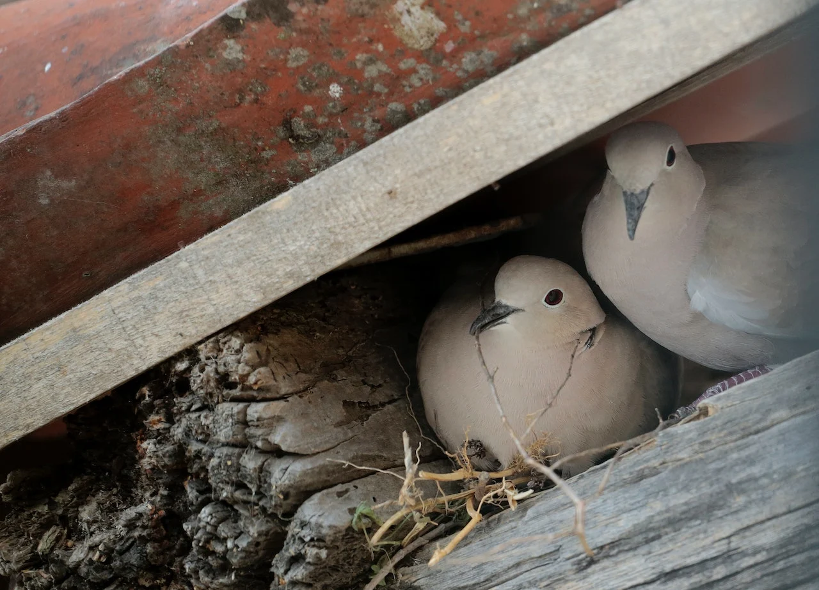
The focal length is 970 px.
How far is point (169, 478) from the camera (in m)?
0.406
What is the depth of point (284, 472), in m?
0.375
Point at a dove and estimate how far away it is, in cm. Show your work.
Pixel: (537, 365)
Opposite edges: (420, 346), (677, 390)
Apparent size = √((677 - 420)² + (390 - 346)²) = 261 px
True size ≈ 11.4 cm
Depth = focal length × true size / apparent size = 970 × 11.4 / 261 = 42.4 cm
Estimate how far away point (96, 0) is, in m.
0.405
